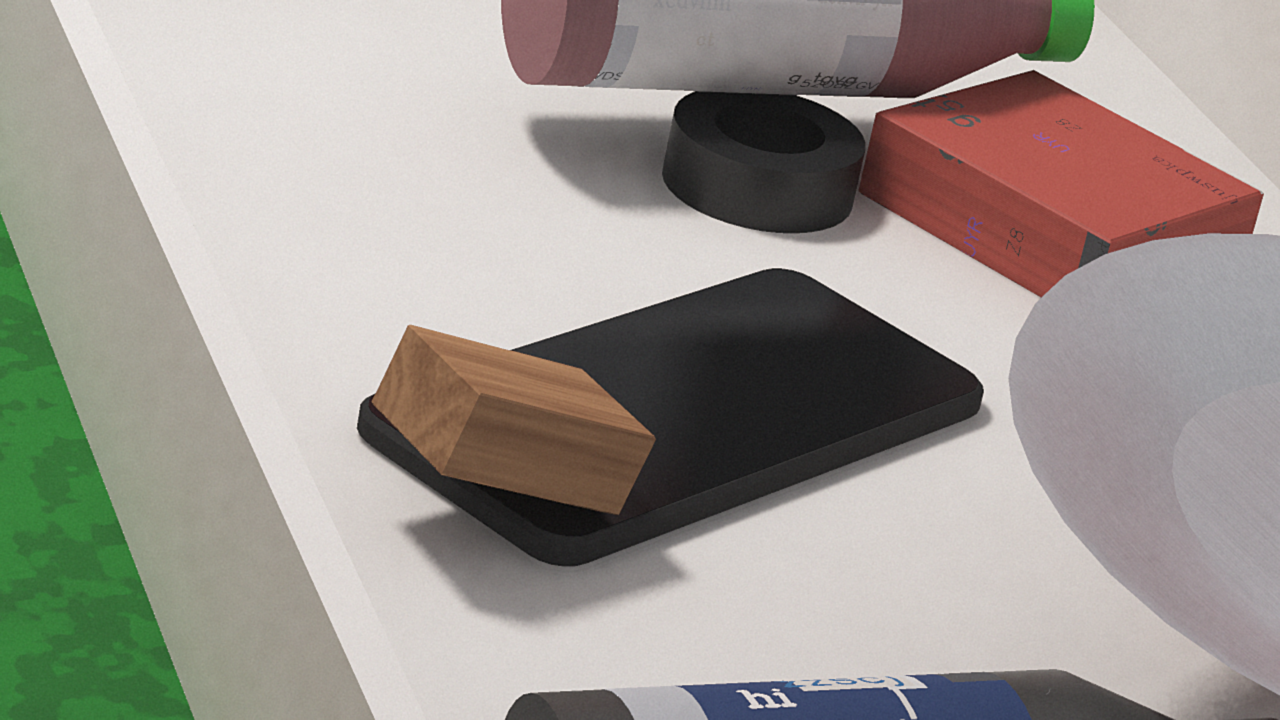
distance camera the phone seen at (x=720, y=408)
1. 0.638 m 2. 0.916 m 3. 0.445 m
2.
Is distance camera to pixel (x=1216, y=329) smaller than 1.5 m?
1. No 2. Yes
2.
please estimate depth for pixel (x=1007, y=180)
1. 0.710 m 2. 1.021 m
2.
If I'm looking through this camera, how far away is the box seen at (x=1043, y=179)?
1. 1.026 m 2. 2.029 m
1.
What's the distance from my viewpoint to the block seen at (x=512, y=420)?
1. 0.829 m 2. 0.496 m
1.
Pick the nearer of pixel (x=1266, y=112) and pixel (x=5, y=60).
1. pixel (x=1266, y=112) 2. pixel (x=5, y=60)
2.
